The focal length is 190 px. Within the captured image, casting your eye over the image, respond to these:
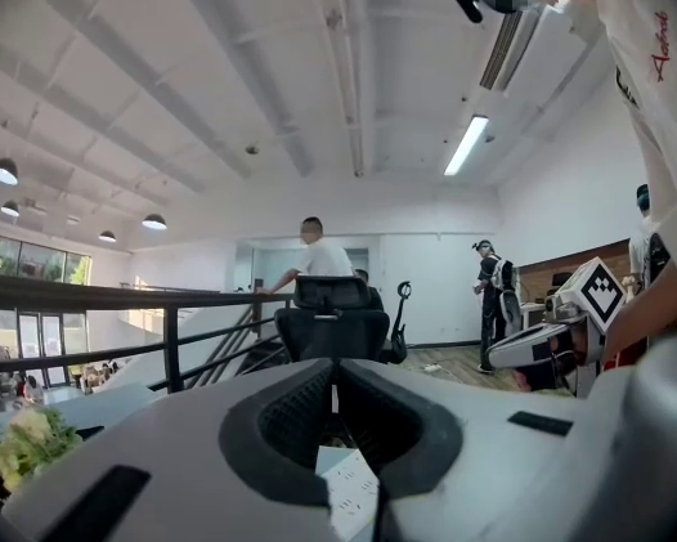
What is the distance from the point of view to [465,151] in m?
2.109

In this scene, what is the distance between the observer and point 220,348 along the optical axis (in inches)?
102.65

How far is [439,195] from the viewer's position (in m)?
3.502

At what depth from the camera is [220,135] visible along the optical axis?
9.016 ft

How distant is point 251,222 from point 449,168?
4006mm

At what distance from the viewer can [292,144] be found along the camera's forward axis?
304.8cm

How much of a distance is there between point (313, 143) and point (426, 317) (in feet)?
12.599

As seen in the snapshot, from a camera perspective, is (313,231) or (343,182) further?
(343,182)

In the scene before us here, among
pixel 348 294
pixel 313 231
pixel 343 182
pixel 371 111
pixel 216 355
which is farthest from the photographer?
pixel 343 182

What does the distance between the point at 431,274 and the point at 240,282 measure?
15.237 ft

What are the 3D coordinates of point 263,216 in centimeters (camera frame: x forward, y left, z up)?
(401.0, 166.2, 119.1)

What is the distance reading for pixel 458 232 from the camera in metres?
3.414

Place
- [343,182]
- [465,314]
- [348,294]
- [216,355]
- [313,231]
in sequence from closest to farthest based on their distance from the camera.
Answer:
[348,294] < [313,231] < [216,355] < [465,314] < [343,182]

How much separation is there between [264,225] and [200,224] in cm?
189.1

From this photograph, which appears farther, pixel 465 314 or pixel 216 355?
pixel 465 314

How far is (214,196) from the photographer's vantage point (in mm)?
4194

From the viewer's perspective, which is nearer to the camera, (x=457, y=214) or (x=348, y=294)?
(x=348, y=294)

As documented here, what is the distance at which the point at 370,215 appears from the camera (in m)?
3.693

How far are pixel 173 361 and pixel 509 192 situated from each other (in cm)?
506.3

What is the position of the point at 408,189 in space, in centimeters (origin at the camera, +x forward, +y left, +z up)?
(359.9, -141.9, 162.4)

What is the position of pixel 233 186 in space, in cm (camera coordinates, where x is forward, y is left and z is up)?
(414.8, 257.3, 207.5)

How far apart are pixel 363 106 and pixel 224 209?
3.793m

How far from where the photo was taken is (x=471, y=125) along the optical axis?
165.9cm
